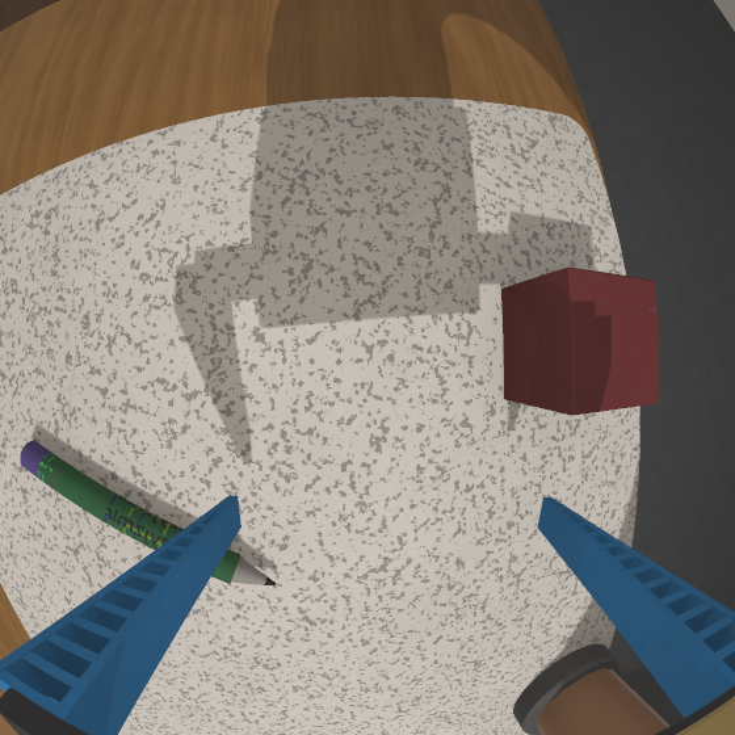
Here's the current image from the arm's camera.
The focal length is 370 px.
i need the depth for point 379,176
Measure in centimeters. Roughly 14.9 cm.
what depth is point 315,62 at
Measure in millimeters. Somewhere near 142 mm.
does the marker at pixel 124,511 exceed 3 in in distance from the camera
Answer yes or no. Yes.
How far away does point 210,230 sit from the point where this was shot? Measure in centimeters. Roughly 13.9 cm from the viewpoint.
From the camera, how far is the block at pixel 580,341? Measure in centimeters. Roughly 11.1 cm from the viewpoint.
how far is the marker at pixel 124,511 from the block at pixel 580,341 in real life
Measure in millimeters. Best guess: 189 mm.
